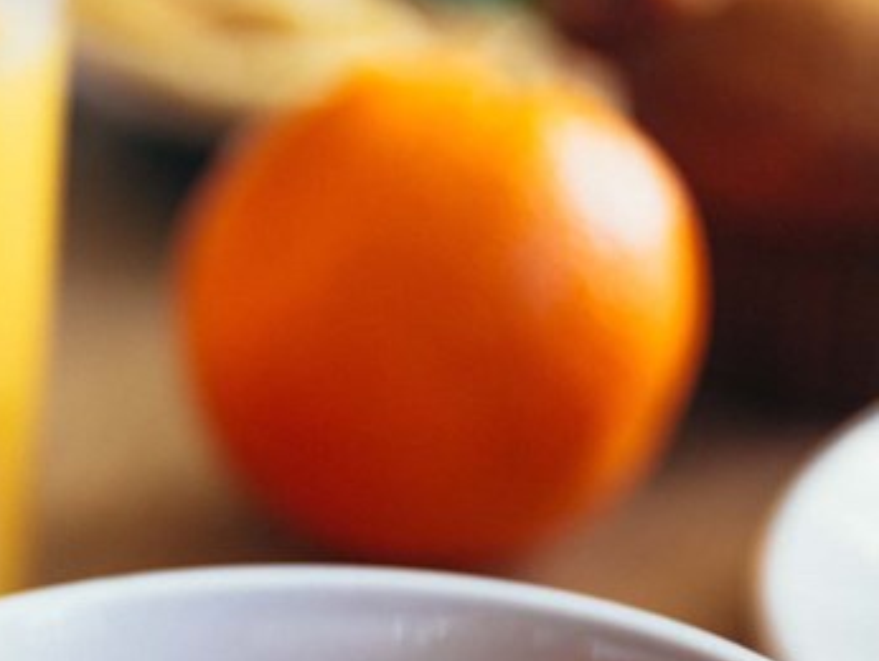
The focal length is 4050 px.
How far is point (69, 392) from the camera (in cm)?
72.1
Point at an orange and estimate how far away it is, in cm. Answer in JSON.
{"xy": [443, 308], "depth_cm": 59.6}
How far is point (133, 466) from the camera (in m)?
0.683
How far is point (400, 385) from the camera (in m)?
0.606
